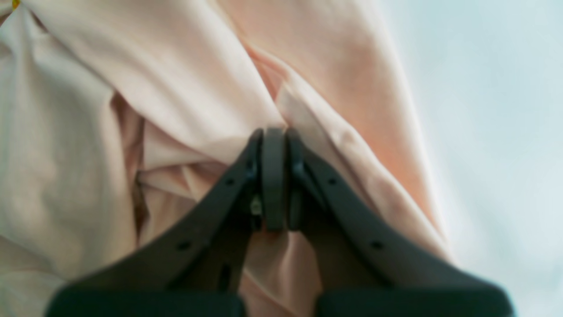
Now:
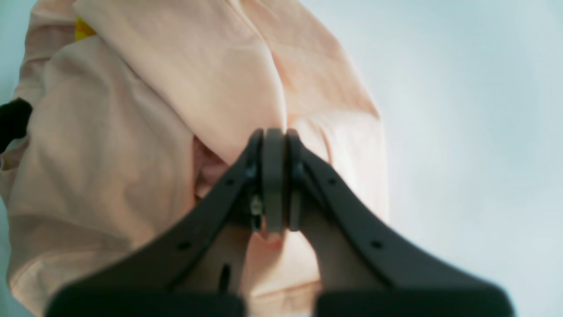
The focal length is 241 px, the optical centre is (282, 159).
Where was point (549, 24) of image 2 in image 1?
out of view
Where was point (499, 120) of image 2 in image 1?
out of view
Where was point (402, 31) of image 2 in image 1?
out of view
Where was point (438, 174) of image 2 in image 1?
[538, 101]
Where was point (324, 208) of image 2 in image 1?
on the gripper
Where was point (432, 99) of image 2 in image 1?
out of view
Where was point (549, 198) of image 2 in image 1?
out of view
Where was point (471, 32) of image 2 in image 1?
out of view
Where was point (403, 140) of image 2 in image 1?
[459, 50]
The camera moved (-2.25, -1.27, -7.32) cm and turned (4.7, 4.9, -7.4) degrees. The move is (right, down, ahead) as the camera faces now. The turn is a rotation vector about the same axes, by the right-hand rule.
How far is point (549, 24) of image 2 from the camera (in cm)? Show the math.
Same point in image 1: out of view, so can't triangulate
Estimated depth: about 17.0 cm
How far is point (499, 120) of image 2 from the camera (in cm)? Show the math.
Same point in image 1: out of view, so can't triangulate
Estimated depth: about 16.6 cm
